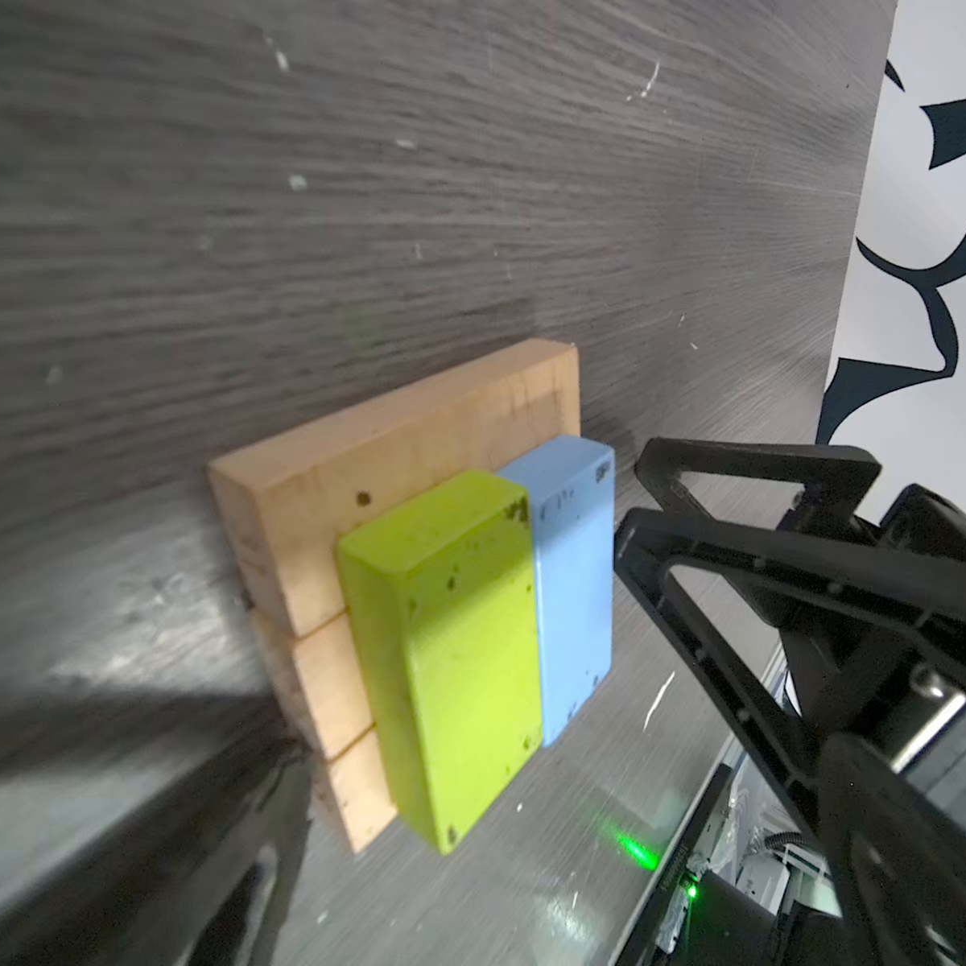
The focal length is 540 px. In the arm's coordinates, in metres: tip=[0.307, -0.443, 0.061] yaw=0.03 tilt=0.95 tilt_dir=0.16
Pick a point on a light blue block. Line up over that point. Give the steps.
Light blue block: at (573, 576)
Where the gripper would land: (493, 733)
Error right in the picture: about 0.026 m
Error up in the picture: about 0.019 m
Picture right, in the arm's axes = (cos(yaw), sin(yaw)) = (cos(0.03), sin(0.03)) = (1.000, 0.030)
Picture up, in the arm's axes = (-sin(yaw), cos(yaw)) = (-0.030, 1.000)
Move = error right * picture right + error up * picture up = 0.026 * (1.000, 0.030) + 0.019 * (-0.030, 1.000) = (0.025, 0.020) m
Target = tip + move = (0.307, -0.443) + (0.025, 0.020) = (0.332, -0.423) m
Distance to move = sqrt(0.025^2 + 0.020^2) = 0.032 m
Lined up before the move (within 0.02 m)? 0.032 >= 0.02, so no
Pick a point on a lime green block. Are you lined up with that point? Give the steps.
Lime green block: at (443, 653)
Where the gripper would land: (493, 733)
Error right in the picture: about -0.010 m
Error up in the picture: about 0.023 m
Picture right, in the arm's axes = (cos(yaw), sin(yaw)) = (cos(0.03), sin(0.03)) = (1.000, 0.030)
Picture up, in the arm's axes = (-sin(yaw), cos(yaw)) = (-0.030, 1.000)
Move = error right * picture right + error up * picture up = -0.010 * (1.000, 0.030) + 0.023 * (-0.030, 1.000) = (-0.011, 0.023) m
Target = tip + move = (0.307, -0.443) + (-0.011, 0.023) = (0.296, -0.420) m
Distance to move = sqrt((-0.011)^2 + 0.023^2) = 0.025 m
Lined up (within 0.02 m)? 0.025 >= 0.02, so no
